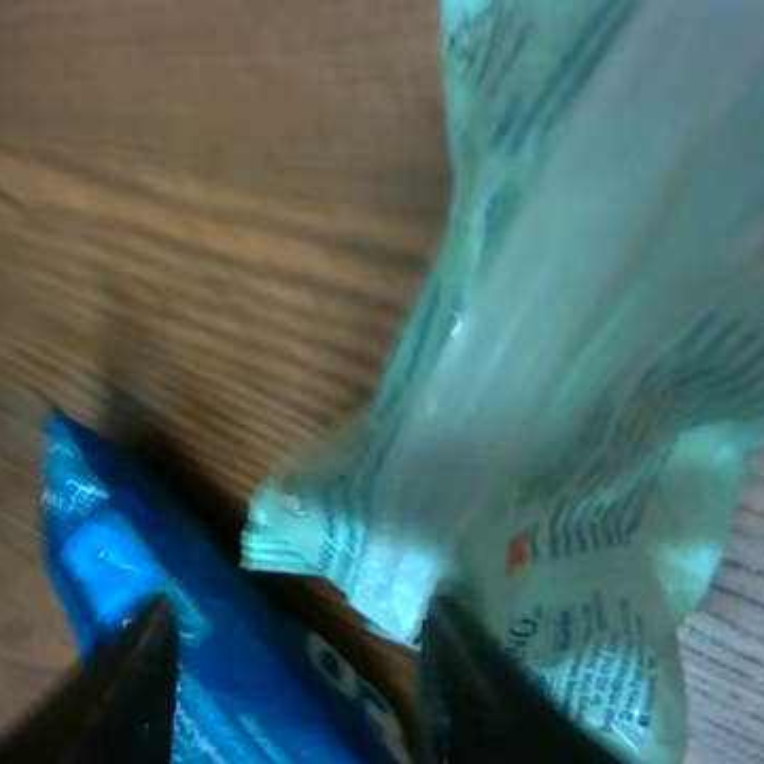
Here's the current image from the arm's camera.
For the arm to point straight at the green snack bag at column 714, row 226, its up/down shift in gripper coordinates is 0.052 m up.
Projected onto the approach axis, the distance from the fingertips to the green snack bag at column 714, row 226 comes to 0.020 m.
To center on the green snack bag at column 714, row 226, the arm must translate right.
